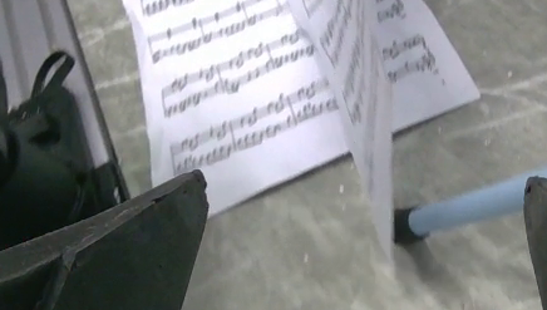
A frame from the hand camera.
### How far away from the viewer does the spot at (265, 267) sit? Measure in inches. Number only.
12.5

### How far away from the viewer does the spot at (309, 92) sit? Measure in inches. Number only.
14.2

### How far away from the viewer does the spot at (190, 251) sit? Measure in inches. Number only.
5.8

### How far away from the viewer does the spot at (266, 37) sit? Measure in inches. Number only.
15.7

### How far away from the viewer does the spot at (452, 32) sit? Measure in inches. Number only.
13.6

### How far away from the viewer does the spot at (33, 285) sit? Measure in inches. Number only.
3.4

